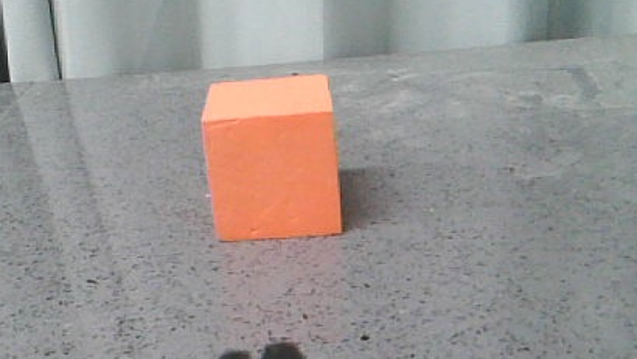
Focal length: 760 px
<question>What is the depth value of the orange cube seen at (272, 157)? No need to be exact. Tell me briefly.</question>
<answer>From the lens, the orange cube seen at (272, 157) is about 14 inches away.</answer>
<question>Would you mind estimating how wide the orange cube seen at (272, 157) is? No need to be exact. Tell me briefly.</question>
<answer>Measured across, the orange cube seen at (272, 157) comes to 2 inches.</answer>
